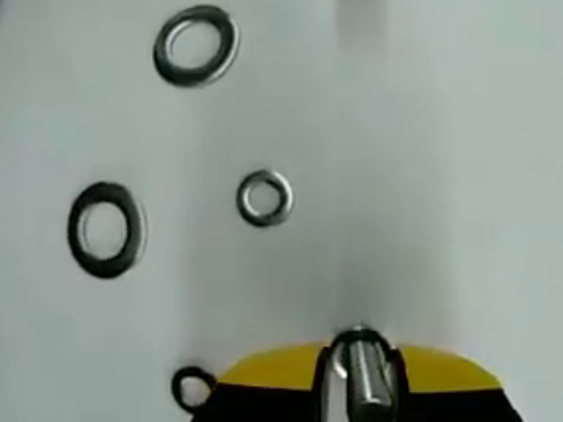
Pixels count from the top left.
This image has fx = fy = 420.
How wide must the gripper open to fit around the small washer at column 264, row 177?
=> 0.8 inches
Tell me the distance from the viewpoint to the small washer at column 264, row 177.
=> It's roughly 5.6 inches from the lens.
